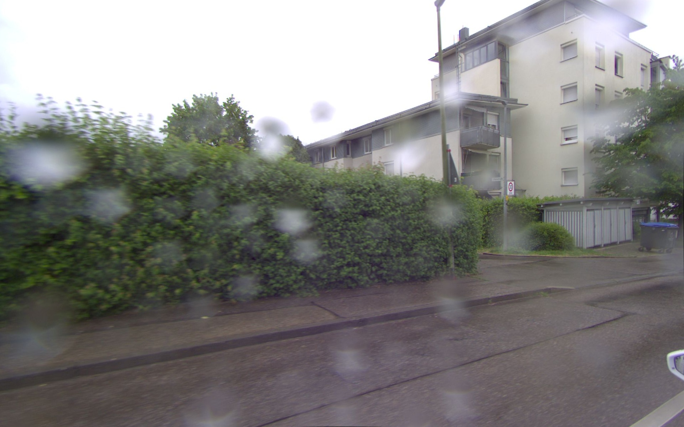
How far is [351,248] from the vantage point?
21.6 feet

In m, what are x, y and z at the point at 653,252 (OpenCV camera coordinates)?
(12.65, 1.41, 14.34)

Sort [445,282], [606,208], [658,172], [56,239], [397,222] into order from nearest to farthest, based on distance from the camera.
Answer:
[56,239], [397,222], [445,282], [606,208], [658,172]

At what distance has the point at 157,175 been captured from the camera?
4.97m

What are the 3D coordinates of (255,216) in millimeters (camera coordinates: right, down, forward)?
(-1425, 1, 5640)

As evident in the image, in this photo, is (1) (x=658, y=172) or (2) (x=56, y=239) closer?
(2) (x=56, y=239)

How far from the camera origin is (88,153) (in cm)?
463

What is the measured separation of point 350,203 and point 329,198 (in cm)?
51

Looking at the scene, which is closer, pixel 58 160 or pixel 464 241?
pixel 58 160

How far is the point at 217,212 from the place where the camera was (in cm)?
534

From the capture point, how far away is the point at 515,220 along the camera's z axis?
55.1 ft

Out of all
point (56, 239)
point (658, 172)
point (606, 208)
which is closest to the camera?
point (56, 239)

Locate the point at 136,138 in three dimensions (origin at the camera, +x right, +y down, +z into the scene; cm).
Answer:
(-284, -102, 479)

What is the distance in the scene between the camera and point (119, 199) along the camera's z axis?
472 cm

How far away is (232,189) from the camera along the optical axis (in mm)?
5512

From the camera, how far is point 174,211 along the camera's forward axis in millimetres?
5107

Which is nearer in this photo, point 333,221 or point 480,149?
point 333,221

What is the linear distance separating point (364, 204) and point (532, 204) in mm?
13972

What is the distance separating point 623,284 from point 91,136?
10.7 m

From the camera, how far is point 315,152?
128ft

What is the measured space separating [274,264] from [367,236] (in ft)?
6.25

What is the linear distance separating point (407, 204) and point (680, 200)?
2513 cm

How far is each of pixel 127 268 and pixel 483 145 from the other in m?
23.3
